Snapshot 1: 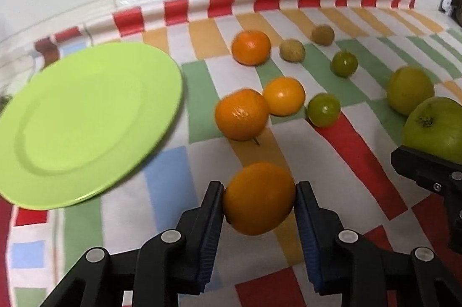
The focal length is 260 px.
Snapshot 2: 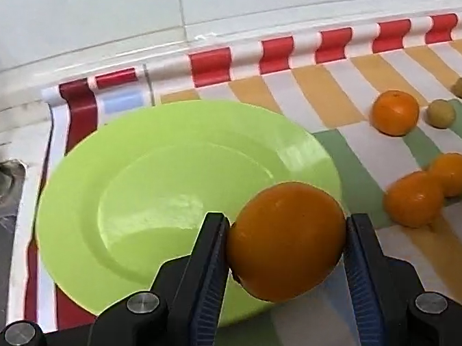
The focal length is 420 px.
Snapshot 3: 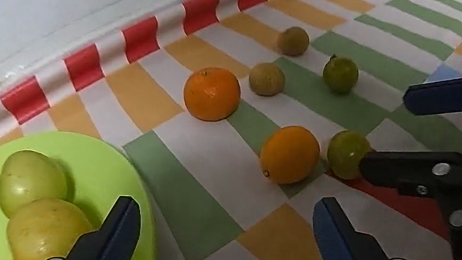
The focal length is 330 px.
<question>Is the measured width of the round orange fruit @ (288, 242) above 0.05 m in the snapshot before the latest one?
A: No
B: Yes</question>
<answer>A</answer>
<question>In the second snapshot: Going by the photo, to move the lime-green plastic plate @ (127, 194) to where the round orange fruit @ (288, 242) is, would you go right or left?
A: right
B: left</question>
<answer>A</answer>
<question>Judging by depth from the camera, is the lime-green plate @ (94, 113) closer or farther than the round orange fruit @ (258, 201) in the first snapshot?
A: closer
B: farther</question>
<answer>B</answer>
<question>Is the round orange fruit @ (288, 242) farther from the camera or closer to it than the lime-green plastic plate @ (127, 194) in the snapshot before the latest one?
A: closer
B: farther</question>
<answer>A</answer>
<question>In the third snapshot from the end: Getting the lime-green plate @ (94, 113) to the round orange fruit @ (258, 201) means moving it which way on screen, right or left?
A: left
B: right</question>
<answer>B</answer>
